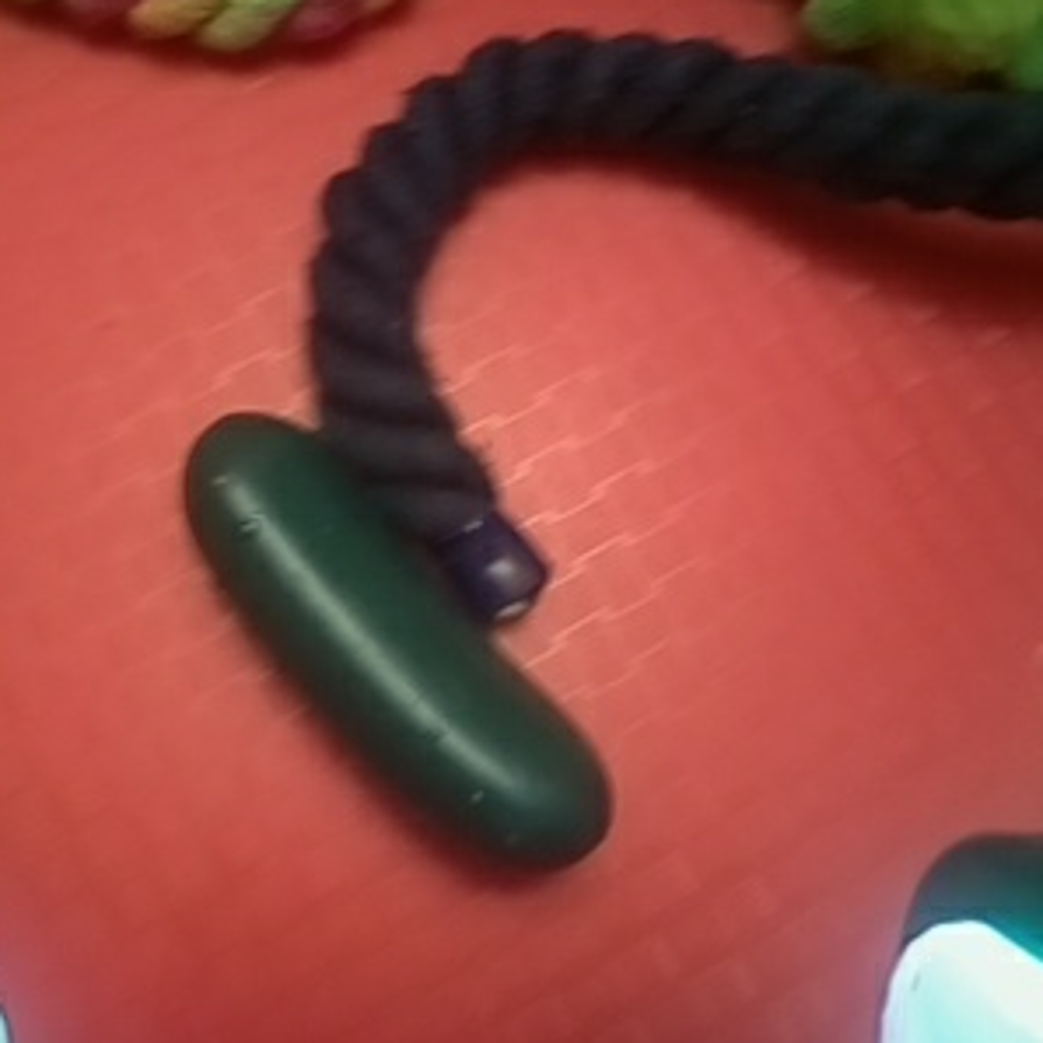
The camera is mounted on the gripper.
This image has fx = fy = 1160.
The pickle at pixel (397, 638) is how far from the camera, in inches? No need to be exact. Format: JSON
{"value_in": 6}

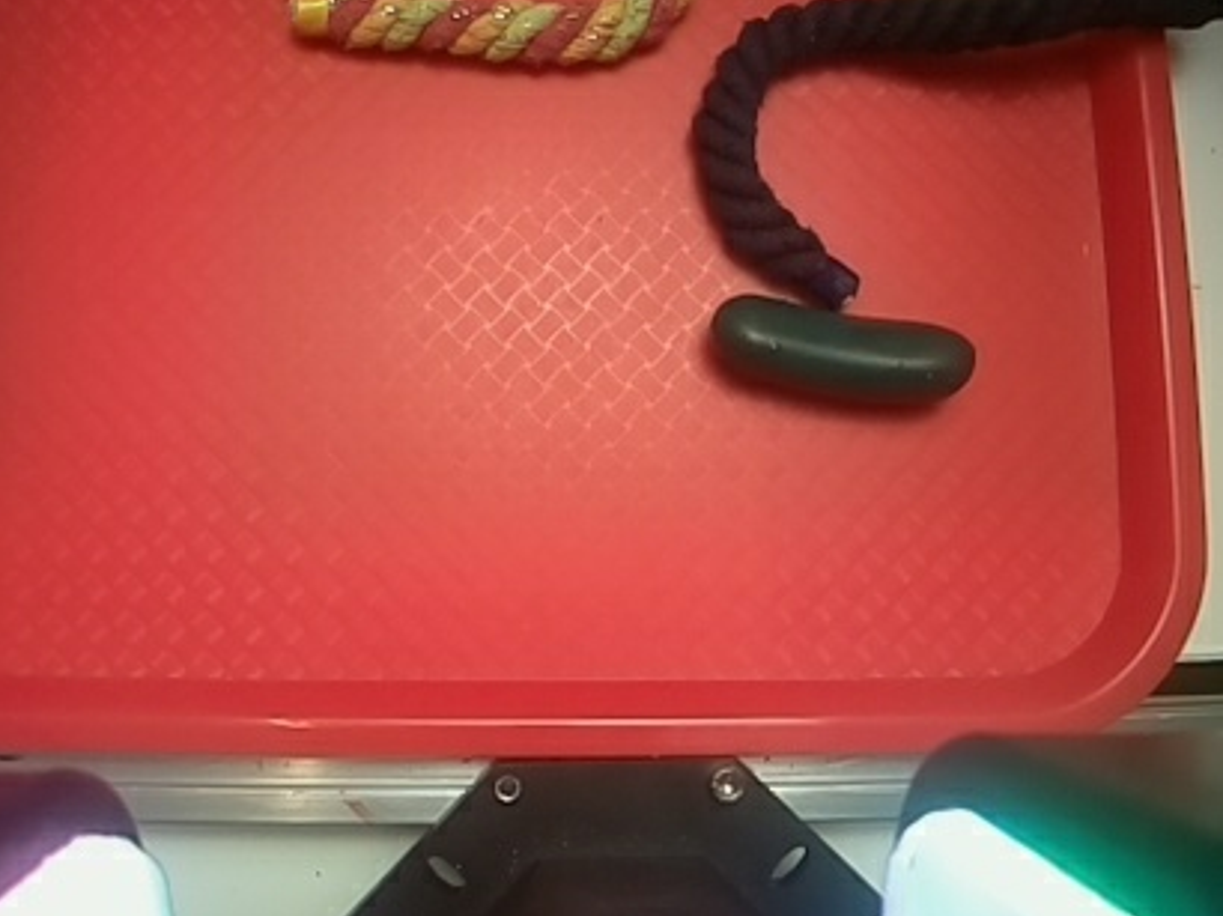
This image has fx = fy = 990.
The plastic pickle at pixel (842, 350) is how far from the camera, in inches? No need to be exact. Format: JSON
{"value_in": 11}

